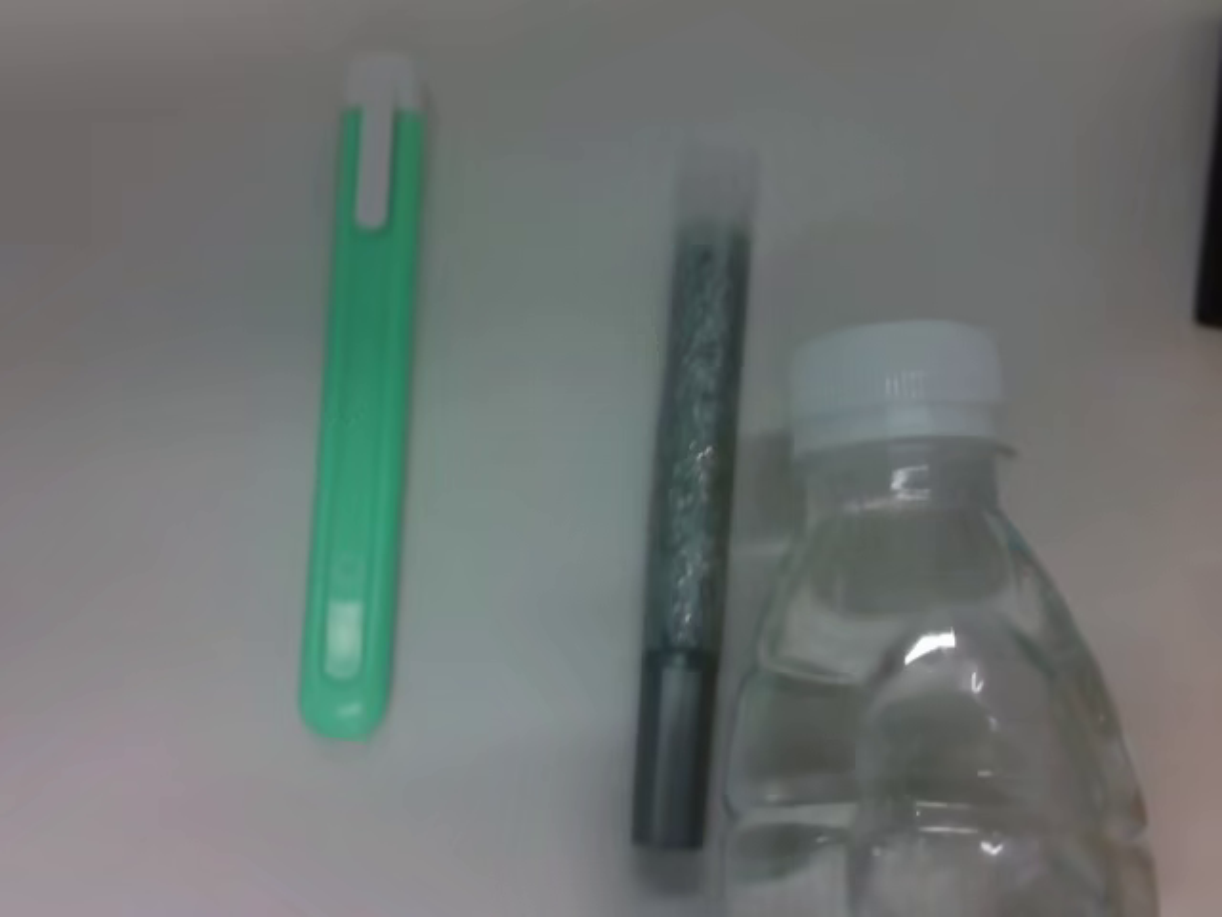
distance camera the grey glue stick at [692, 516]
214mm.
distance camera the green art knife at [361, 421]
216mm.
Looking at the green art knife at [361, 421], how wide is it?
Looks like 17mm.
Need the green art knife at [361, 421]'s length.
133mm, roughly.
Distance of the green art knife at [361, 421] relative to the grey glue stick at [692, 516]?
roughly 64mm
